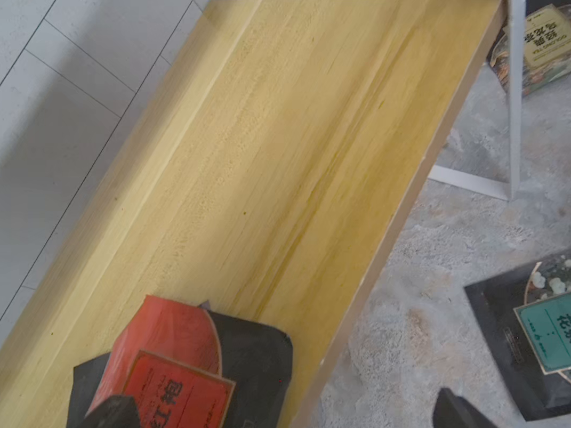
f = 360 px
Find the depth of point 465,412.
8.2 cm
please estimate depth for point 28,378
19.8 cm
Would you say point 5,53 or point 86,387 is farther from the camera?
Point 5,53
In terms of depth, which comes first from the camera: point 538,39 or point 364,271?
Point 364,271
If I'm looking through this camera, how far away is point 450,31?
13.6 cm
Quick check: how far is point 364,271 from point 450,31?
9.3 cm
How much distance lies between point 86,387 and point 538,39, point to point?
37.7 cm
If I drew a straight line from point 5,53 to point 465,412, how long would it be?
49.0 cm
